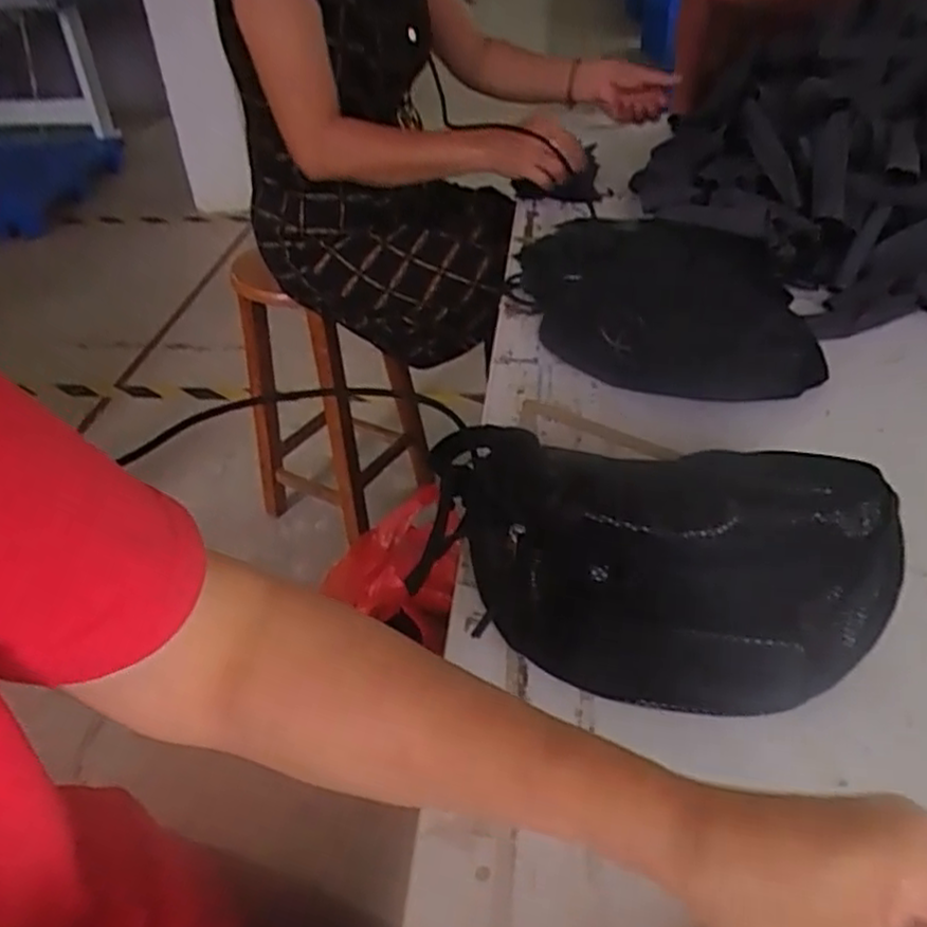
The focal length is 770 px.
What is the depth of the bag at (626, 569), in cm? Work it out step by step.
Endpoints: (422, 553), (899, 597)
Actual size ≈ 29.4 cm
Size in the image = √((899 − 422)² + (597 − 553)²) = 479 px
Distance = focal length × actual size / size in the image = 770 × 29.4 / 479 = 47.3 cm
